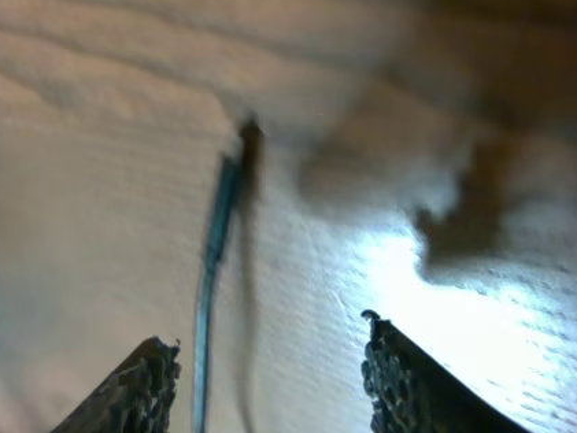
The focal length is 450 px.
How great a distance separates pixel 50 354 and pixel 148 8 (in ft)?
0.736

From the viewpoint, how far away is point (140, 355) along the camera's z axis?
0.263 feet

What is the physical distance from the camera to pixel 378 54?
0.089 m

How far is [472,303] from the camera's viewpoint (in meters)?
0.104

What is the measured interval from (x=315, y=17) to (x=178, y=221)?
0.256ft

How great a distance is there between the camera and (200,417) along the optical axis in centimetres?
19.1

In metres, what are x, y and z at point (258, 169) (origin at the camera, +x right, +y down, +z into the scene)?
(-0.008, -0.012, 0.117)

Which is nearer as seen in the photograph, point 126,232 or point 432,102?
point 432,102

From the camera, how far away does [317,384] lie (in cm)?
14.3

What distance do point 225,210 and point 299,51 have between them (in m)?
0.051

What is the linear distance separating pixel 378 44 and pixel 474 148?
28 mm

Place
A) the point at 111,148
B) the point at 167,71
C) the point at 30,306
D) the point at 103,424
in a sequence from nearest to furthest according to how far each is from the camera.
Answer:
1. the point at 103,424
2. the point at 167,71
3. the point at 111,148
4. the point at 30,306

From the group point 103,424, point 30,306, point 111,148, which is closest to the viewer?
point 103,424

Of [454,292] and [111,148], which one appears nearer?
[454,292]

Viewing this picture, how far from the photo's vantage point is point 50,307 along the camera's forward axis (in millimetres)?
226

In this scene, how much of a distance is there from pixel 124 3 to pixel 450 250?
0.103 meters

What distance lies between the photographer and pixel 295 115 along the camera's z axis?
104 millimetres

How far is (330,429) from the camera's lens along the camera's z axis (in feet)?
0.492

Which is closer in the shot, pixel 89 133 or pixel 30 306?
pixel 89 133

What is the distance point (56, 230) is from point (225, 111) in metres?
0.116

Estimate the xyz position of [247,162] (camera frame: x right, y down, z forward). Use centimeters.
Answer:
(-1.1, -1.4, 11.7)

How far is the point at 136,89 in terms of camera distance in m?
0.126

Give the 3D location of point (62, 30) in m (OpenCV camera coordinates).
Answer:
(-0.070, -0.058, 0.130)
